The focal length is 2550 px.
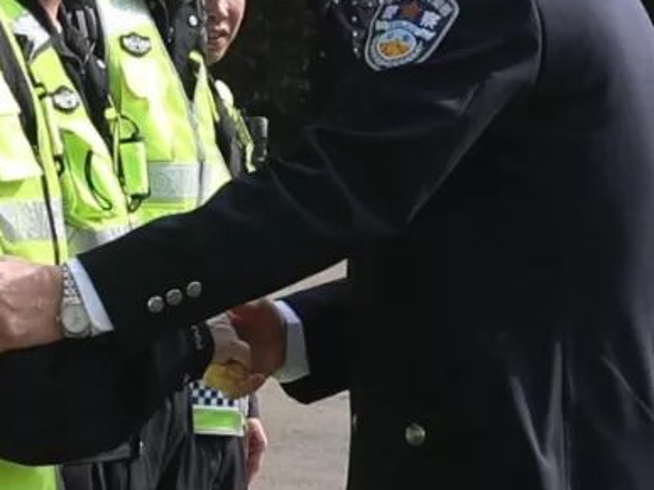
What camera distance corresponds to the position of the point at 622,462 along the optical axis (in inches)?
144

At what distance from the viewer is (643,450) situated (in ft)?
12.1

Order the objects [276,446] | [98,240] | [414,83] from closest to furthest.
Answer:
1. [414,83]
2. [98,240]
3. [276,446]

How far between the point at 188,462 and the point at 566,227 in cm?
125

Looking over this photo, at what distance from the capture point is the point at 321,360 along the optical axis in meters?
4.11

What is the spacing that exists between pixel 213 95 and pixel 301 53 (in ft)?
38.3

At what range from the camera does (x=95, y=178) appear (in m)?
4.46

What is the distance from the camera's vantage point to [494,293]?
358 cm

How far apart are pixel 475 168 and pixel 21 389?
720 mm

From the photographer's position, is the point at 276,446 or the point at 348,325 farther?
the point at 276,446

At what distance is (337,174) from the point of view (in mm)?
3557

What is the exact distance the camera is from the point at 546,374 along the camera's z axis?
142 inches

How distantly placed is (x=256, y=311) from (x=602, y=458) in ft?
2.27

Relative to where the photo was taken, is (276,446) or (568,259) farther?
(276,446)

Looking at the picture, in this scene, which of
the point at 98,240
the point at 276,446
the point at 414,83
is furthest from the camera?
the point at 276,446

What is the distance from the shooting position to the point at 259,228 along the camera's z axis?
358 cm

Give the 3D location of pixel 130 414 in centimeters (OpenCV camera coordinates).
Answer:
(-27, 24, 359)

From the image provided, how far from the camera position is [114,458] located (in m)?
4.03

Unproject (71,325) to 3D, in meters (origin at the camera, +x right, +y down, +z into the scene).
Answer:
(-0.35, 0.11, 3.49)

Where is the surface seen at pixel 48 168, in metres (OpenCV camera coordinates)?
(-0.45, -0.12, 4.11)

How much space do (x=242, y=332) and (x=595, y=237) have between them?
2.35 ft

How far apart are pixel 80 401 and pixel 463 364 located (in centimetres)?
54
